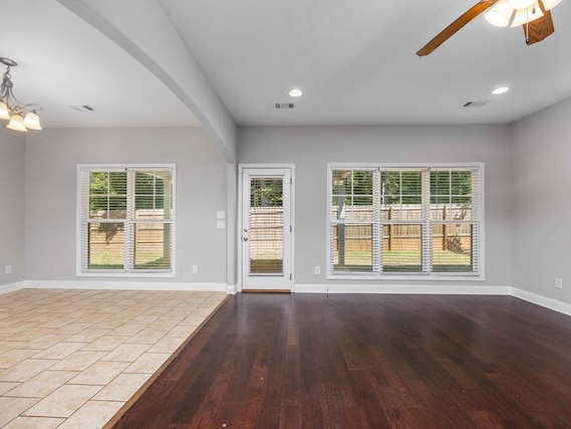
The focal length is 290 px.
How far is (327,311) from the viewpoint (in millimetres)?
3853

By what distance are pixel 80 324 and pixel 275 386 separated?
2581mm

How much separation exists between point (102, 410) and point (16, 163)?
5018mm

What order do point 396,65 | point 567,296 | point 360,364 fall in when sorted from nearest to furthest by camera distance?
1. point 360,364
2. point 396,65
3. point 567,296

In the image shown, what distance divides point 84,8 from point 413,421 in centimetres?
284

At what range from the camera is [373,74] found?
125 inches

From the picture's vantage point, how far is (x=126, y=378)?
2.24 meters

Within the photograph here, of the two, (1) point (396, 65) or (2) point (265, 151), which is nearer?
(1) point (396, 65)

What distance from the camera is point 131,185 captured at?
510 cm

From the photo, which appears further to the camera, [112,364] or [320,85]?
[320,85]

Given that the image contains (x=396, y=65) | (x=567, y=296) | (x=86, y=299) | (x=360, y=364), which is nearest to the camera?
(x=360, y=364)

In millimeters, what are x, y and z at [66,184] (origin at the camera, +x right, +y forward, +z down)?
(-3761, 5114, -518)

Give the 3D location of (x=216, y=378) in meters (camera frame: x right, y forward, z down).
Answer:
(-0.52, 2.24, 1.24)

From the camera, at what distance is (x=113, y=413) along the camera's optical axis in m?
1.84

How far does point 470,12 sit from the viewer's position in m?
1.66

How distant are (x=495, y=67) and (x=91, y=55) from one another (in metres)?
4.01

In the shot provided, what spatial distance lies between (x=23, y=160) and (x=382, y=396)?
6.38m

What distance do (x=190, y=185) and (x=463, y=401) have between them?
4485 millimetres

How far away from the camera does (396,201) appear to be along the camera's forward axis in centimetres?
488

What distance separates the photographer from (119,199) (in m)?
5.13

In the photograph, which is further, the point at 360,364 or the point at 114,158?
the point at 114,158

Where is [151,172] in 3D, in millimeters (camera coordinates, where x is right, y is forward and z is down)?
(-2300, 5073, -721)

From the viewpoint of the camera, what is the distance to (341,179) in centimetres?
492
